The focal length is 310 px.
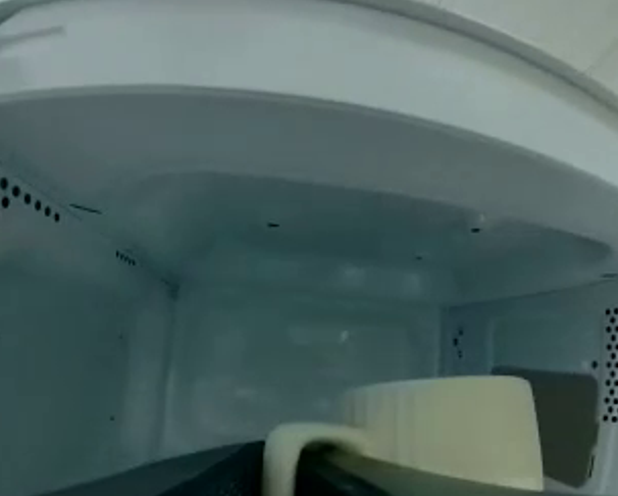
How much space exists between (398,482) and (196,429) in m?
0.249

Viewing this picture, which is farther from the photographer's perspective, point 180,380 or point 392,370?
point 392,370

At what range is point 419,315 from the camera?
0.312m

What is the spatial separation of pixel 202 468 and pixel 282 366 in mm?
216

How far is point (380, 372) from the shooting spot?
0.294 m

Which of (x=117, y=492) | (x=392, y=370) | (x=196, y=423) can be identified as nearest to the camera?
(x=117, y=492)

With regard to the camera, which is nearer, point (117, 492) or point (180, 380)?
point (117, 492)

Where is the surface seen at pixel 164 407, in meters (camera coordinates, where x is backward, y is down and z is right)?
(-0.243, 0.146, -0.133)

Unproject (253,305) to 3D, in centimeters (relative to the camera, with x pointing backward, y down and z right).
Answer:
(-28.6, 5.4, -5.2)

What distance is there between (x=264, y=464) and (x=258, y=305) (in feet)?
0.668

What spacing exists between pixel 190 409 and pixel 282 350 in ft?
0.346

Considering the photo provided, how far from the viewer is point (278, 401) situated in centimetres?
27.0

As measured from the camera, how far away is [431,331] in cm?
31.2

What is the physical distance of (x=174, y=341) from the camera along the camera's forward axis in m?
0.263

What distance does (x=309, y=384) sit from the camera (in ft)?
0.916

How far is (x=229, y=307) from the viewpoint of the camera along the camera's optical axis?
282mm

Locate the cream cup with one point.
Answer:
(447, 431)

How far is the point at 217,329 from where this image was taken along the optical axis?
0.275m
